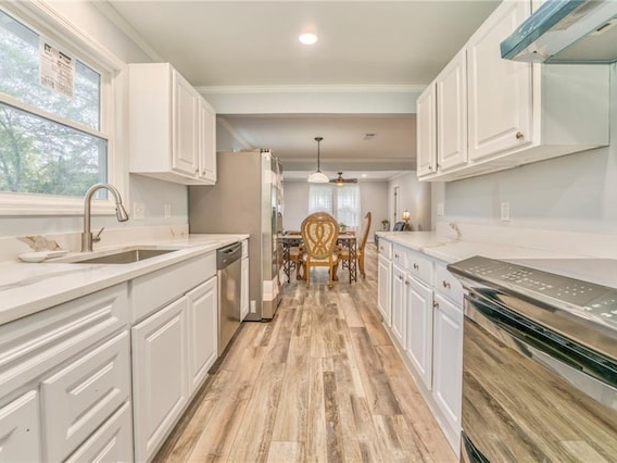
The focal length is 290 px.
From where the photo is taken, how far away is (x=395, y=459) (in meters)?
1.31

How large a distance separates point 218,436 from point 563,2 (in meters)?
2.13

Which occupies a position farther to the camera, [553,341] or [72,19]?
[72,19]

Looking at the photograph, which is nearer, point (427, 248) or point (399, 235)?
point (427, 248)

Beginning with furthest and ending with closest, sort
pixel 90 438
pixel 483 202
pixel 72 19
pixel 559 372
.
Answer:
1. pixel 483 202
2. pixel 72 19
3. pixel 90 438
4. pixel 559 372

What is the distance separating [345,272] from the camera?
580 cm

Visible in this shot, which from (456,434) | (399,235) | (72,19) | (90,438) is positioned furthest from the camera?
(399,235)

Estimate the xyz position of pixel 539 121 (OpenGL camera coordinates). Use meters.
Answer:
(0.94, 0.45, -1.19)

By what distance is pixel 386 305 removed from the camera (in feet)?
8.69

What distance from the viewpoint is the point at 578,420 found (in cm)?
63

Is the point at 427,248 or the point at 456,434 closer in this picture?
the point at 456,434

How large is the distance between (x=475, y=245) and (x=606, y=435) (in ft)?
4.69

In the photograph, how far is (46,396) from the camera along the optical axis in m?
0.70

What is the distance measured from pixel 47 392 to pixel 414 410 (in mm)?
1656

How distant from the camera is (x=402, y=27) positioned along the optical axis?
6.65 feet

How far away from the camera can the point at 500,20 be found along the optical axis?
4.49 ft

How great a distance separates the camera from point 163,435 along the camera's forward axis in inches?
50.0

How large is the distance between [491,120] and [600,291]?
108cm

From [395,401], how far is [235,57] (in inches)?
109

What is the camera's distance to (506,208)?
1808 mm

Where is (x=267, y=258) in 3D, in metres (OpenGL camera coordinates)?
(-0.43, -0.28, -3.10)

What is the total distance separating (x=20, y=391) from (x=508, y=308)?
1207mm

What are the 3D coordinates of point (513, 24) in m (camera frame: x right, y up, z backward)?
(0.90, 0.91, -1.28)
